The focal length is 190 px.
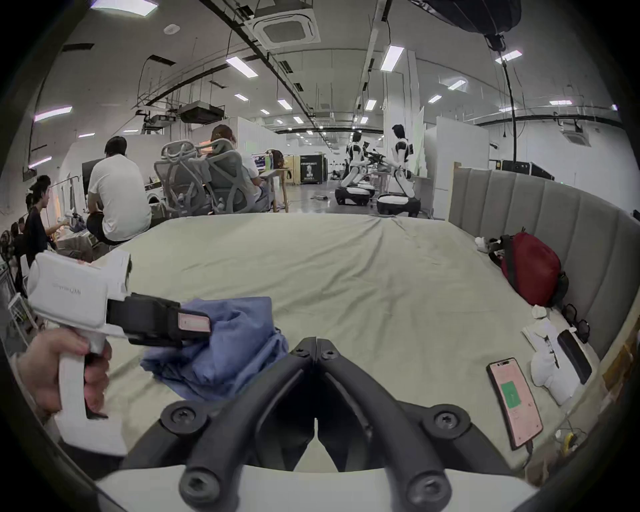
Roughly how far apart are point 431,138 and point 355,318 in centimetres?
355.1

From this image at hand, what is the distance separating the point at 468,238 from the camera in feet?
2.377

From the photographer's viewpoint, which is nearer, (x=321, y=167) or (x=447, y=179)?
(x=447, y=179)

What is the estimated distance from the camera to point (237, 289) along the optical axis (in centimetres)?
40.9

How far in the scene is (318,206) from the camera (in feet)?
12.592

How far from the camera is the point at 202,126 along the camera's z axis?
527.5 centimetres

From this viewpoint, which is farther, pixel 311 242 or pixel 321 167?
pixel 321 167

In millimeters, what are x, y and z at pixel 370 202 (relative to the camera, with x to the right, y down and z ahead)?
(1047, -1105, 3717)

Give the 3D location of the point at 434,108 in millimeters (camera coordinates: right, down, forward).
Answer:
(3961, -5135, 4445)

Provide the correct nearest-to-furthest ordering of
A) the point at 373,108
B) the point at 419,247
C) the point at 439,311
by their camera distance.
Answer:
the point at 439,311
the point at 419,247
the point at 373,108

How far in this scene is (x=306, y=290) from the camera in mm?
415

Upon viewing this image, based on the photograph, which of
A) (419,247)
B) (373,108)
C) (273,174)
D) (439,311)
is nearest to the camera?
(439,311)

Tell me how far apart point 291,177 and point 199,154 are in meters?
6.192

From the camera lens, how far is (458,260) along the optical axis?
0.535 meters

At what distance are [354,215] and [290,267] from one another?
656 millimetres

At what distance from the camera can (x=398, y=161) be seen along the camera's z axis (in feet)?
8.136

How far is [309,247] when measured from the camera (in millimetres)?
627

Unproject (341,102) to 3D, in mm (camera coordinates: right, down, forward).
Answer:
(850, -6151, 5967)

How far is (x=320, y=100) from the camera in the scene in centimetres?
600.8

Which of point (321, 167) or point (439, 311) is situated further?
point (321, 167)

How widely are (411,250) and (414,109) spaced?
6118 millimetres

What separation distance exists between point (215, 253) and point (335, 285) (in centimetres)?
43.3

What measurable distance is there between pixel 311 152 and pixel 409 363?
7827 millimetres
